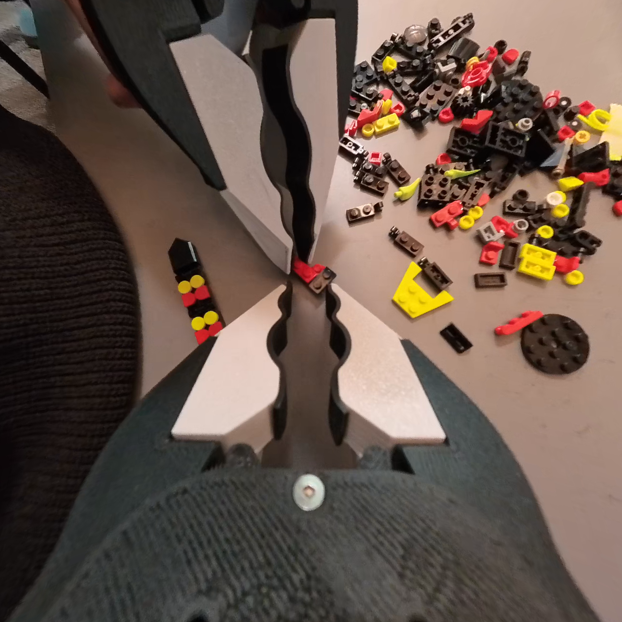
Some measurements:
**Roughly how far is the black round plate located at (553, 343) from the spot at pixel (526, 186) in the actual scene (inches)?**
3.7

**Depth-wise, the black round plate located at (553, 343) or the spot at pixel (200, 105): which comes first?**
spot at pixel (200, 105)

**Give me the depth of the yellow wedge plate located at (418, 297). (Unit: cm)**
15.2

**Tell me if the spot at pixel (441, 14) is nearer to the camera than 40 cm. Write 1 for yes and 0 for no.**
1

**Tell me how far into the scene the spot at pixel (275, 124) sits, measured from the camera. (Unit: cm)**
12.4

